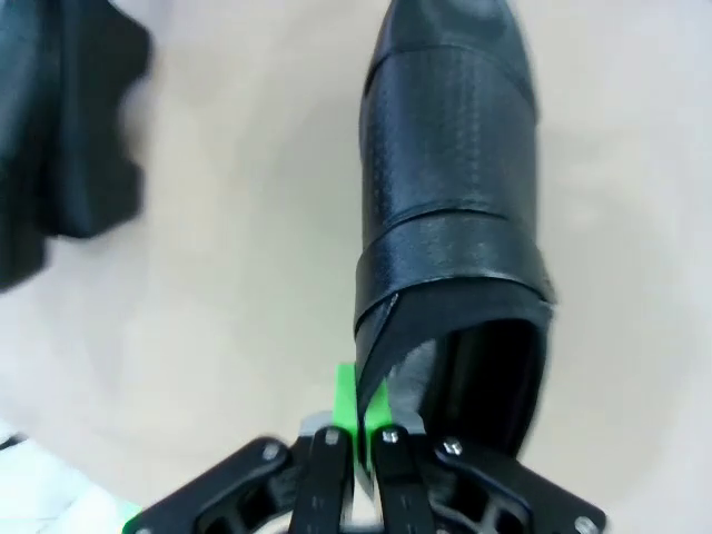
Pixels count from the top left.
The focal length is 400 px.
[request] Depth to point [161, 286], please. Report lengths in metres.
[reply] Around 0.321 metres.
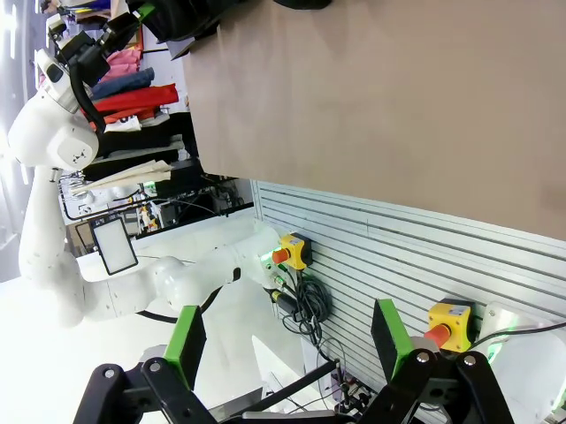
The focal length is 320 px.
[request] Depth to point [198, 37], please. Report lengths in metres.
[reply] Around 0.696 metres.
